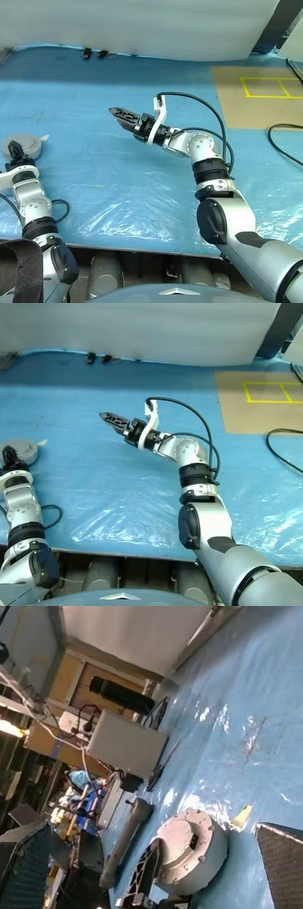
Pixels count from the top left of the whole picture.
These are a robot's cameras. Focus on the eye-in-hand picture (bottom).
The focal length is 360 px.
[request] What's the actual width across the lid near [189, 836] in centimetres? Tell me briefly.
[reply] 8.6 cm, roughly.
